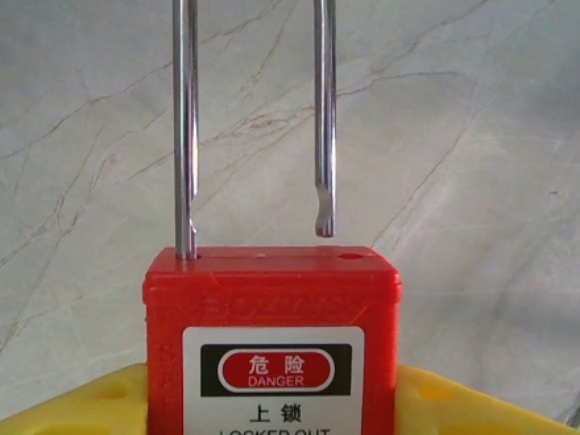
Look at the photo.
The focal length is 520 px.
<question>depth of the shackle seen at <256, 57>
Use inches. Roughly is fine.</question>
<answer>approximately 6 in</answer>
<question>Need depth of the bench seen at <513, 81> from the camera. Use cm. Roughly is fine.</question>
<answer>approximately 18 cm</answer>
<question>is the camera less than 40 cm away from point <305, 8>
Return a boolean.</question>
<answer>true</answer>
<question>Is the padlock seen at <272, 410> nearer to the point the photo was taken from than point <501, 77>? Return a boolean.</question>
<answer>true</answer>
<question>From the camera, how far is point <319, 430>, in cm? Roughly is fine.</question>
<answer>approximately 8 cm</answer>
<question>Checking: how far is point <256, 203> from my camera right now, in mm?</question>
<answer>approximately 154 mm</answer>
